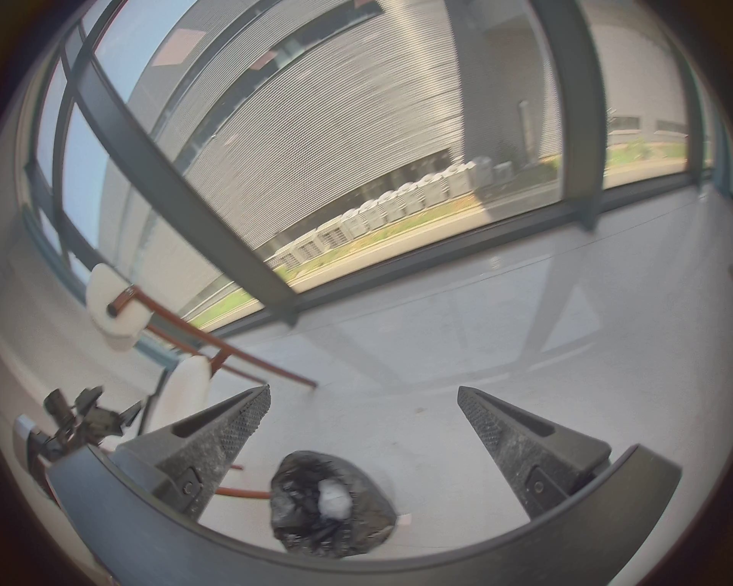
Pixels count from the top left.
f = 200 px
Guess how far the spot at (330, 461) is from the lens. About 33.5 centimeters from the camera.
